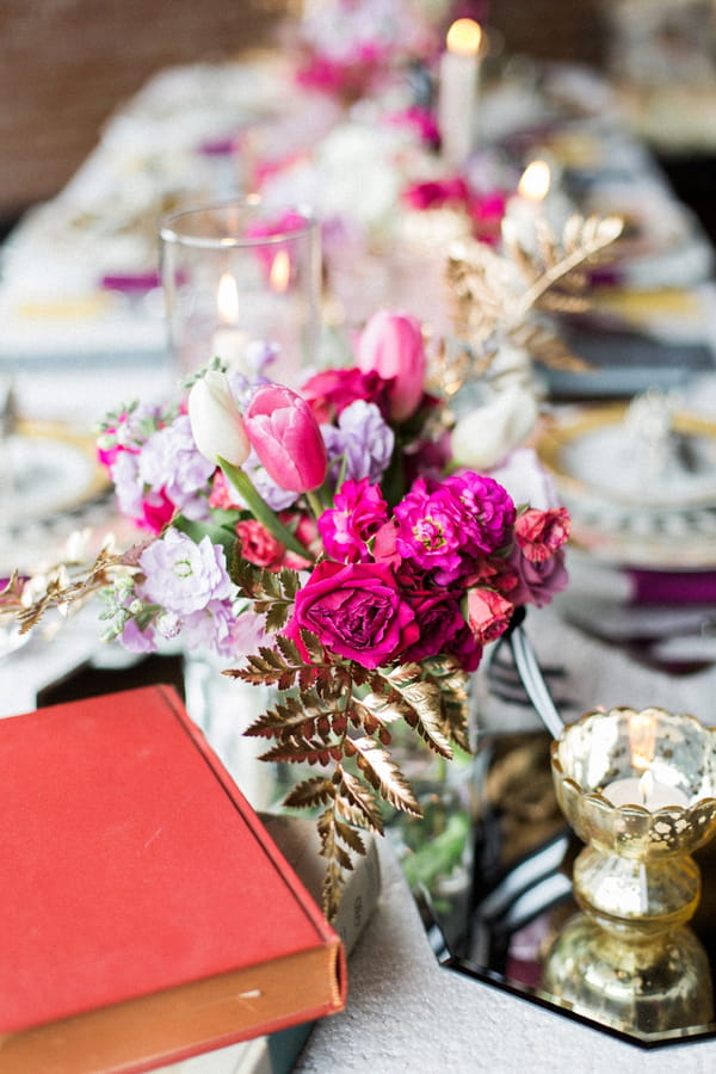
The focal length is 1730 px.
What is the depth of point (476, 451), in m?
0.790
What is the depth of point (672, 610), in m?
1.067
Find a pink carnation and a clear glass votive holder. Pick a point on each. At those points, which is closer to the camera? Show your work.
Pink carnation: pixel (345, 392), depth ≈ 78.7 cm
Clear glass votive holder: pixel (242, 284), depth ≈ 113.9 cm
Compare the depths: 78.7 < 113.9
Answer: pink carnation
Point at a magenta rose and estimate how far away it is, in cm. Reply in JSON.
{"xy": [356, 612], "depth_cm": 69.0}
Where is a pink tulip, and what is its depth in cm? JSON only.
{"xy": [395, 358], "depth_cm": 80.9}
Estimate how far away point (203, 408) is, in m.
0.716
